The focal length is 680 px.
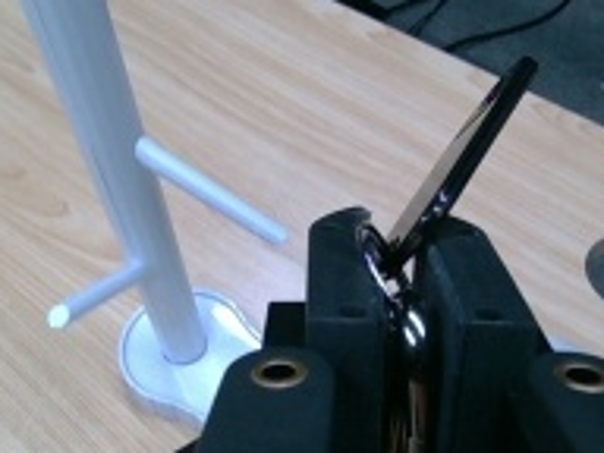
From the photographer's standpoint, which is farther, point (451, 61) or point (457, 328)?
point (451, 61)

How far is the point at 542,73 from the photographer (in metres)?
1.354

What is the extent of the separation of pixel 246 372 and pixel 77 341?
0.270m

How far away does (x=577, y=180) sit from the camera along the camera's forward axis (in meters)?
0.365

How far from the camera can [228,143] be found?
400 millimetres

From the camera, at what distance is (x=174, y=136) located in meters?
0.406

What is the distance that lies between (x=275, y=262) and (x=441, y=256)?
0.252 metres

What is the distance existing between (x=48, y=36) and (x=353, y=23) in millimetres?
319

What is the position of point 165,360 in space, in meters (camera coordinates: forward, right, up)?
(0.299, -0.059, -0.058)

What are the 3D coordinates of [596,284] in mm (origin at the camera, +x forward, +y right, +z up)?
(330, 146, -29)

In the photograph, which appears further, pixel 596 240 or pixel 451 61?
pixel 451 61

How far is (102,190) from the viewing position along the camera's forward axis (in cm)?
21.6

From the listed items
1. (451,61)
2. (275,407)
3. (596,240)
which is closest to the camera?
(275,407)

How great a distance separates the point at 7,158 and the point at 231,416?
37.6cm

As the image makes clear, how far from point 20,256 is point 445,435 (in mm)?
318

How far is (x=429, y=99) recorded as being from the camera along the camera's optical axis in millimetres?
412

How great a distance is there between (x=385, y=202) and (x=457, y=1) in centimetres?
128.0

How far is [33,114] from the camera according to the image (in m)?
0.424

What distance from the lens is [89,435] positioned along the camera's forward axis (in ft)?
0.965

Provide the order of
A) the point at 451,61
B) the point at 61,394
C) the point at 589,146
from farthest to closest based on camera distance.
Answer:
the point at 451,61
the point at 589,146
the point at 61,394

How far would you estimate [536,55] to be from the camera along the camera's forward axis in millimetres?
1390

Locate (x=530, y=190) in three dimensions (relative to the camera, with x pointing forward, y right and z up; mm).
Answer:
(363, 123, 19)

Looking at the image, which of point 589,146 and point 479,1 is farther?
point 479,1
